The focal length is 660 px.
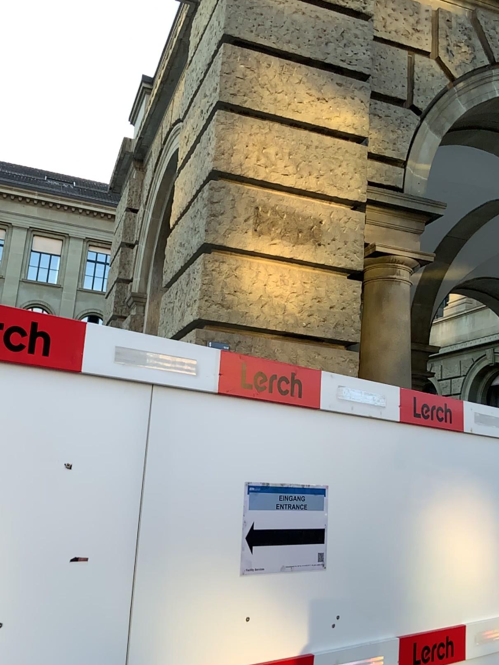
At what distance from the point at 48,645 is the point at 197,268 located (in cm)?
283

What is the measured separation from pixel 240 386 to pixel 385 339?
114 inches

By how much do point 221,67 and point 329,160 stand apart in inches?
39.3

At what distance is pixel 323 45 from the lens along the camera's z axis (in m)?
4.81

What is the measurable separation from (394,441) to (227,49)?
3.13 m

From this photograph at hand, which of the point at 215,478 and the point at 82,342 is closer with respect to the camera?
the point at 82,342

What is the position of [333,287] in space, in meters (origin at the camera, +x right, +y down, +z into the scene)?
(0.56, -0.31, 4.47)

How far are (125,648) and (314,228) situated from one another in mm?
3185

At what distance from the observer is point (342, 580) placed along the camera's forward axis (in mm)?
2505

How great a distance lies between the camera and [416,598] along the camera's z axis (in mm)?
2831

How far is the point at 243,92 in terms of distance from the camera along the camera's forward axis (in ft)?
14.9

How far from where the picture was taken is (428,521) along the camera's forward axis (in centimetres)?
293

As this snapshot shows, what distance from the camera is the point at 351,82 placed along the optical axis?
483cm

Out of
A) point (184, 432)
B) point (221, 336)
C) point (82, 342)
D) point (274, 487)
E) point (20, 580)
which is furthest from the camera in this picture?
point (221, 336)

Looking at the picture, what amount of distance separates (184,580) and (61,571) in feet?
1.40

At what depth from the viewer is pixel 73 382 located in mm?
1844

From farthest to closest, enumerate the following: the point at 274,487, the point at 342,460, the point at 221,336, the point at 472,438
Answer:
the point at 221,336 > the point at 472,438 > the point at 342,460 > the point at 274,487

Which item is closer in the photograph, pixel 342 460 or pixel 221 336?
pixel 342 460

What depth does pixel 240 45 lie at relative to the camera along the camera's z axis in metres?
4.62

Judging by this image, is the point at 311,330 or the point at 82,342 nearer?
the point at 82,342

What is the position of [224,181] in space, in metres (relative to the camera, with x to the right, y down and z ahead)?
(-0.17, -1.01, 4.42)

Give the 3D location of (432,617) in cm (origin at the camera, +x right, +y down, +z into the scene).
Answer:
(79, 124, 289)

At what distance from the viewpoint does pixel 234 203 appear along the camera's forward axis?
4.37 meters
